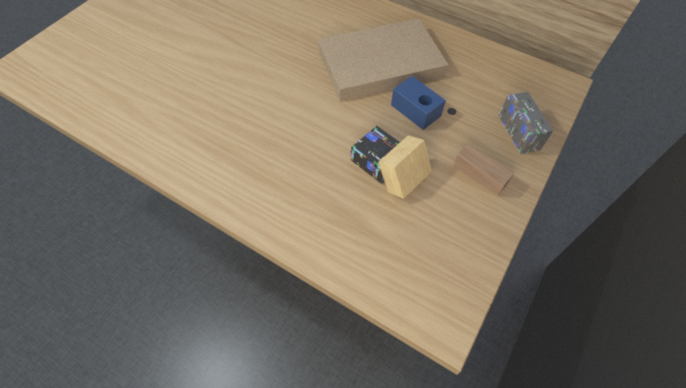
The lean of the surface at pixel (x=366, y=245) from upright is 90 degrees.
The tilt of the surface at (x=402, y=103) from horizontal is 90 degrees.
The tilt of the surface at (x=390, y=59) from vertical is 90 degrees.
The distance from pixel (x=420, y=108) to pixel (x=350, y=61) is 20 centimeters.
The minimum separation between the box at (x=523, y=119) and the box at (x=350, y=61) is 15 centimeters.
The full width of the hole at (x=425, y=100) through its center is 3 centimeters.
